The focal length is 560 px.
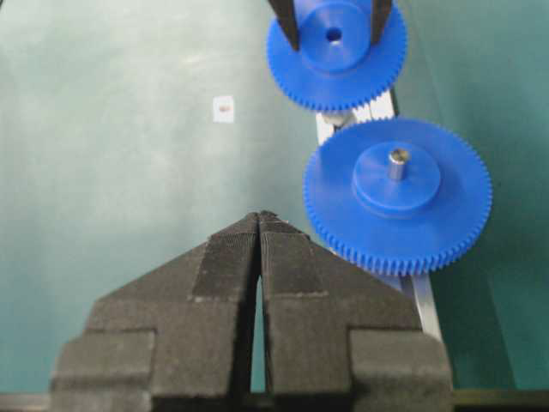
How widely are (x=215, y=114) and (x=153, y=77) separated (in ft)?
0.266

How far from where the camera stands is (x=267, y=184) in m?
0.439

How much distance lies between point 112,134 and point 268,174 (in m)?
0.146

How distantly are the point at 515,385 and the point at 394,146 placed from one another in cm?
16.6

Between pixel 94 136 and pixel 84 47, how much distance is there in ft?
0.409

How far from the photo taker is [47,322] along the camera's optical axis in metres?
0.389

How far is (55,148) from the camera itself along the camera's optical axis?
0.481m

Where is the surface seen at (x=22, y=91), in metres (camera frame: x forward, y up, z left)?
(0.526, 0.116, 0.234)

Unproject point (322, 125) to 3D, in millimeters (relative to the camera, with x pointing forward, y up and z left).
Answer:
(447, 71, -42)

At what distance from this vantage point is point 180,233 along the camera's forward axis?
16.55 inches

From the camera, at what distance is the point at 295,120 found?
0.473m

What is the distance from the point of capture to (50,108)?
51.0 centimetres

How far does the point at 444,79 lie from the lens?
1.586 feet

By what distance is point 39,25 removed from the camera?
1.910ft

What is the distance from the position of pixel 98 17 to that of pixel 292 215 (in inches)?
12.87

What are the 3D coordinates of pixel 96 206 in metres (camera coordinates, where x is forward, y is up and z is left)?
(0.442, 0.006, 0.138)

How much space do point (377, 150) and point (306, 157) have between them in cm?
8.9

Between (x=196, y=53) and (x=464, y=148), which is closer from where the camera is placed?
(x=464, y=148)

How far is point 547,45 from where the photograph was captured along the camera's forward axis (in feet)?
1.627

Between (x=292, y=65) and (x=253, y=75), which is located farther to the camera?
(x=253, y=75)
